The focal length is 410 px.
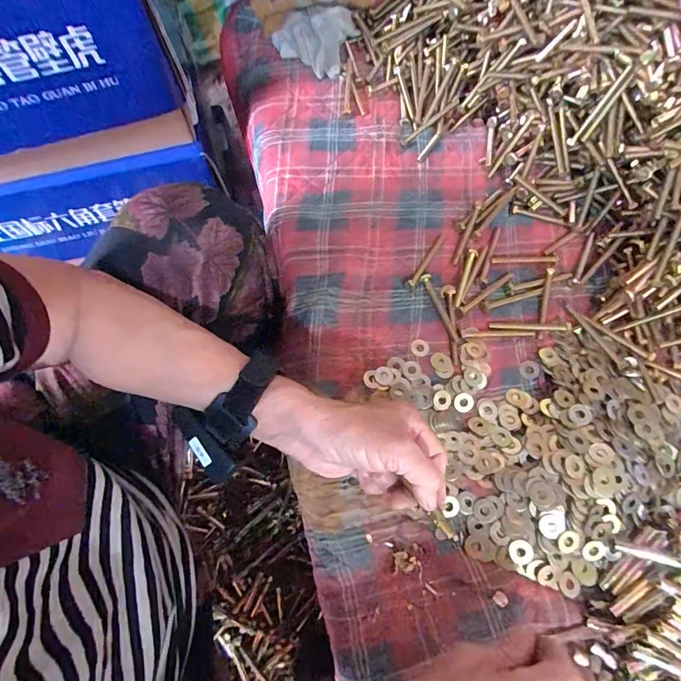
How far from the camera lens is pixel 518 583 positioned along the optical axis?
1.147 ft

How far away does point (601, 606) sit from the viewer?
34.6 centimetres

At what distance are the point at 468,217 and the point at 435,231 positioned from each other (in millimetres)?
45

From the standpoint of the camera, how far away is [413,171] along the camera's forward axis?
522 mm

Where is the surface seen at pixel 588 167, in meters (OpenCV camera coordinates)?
(0.293, -0.205, 0.485)

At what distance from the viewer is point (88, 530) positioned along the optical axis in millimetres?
277

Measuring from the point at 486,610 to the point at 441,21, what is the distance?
65.4 cm

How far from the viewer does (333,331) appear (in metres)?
0.430

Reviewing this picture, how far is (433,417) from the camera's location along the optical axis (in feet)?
1.326

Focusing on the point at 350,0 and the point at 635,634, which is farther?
the point at 350,0

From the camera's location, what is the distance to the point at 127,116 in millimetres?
498

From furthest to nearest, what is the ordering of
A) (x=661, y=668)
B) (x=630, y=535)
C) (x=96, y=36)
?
(x=96, y=36) > (x=630, y=535) > (x=661, y=668)

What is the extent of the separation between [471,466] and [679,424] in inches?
8.82

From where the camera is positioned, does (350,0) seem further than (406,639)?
Yes

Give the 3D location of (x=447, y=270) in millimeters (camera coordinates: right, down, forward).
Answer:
(122, -81, 470)

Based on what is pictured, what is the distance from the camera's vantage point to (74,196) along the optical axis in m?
0.591

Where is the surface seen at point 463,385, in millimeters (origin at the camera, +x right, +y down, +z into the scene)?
(125, 45, 418)

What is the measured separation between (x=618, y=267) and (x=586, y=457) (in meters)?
0.229

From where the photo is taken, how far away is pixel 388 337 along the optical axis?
0.438 m

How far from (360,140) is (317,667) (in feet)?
2.601

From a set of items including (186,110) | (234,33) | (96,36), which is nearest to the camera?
(96,36)

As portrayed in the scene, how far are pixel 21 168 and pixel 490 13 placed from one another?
621mm
